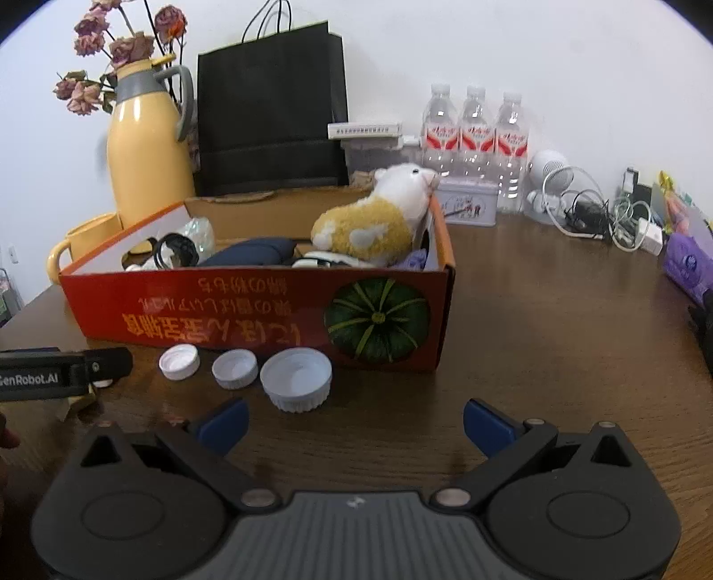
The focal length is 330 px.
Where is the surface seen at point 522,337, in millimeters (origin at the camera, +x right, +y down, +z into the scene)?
(127, 12, 232)

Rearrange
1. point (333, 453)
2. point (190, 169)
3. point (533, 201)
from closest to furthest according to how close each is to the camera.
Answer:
point (333, 453)
point (190, 169)
point (533, 201)

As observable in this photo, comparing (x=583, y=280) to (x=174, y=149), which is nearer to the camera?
(x=583, y=280)

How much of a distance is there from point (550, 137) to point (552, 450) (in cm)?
62.6

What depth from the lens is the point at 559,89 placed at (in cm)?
41.1

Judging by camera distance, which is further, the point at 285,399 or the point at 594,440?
the point at 285,399

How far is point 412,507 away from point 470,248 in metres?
0.378

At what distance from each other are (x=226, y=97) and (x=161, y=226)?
10.80 inches

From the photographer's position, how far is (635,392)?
0.556 feet

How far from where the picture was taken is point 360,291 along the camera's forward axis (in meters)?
0.174

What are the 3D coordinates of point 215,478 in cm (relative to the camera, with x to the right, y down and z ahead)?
(-3.0, 3.3, 6.0)

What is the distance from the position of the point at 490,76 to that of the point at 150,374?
0.652 m

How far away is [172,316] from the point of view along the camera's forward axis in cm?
20.5

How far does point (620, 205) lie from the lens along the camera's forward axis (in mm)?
445

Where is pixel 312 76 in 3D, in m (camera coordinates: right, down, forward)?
(-0.067, -0.367, 0.395)

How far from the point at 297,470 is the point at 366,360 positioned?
8.1cm

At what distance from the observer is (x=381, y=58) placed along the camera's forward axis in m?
0.451

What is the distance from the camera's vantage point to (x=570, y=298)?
279 mm

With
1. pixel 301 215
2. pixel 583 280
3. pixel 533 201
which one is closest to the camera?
pixel 583 280

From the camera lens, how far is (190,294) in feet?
0.629

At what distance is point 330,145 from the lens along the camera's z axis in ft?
1.485

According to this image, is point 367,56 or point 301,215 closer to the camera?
point 301,215

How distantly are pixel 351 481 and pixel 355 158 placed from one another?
44.4cm
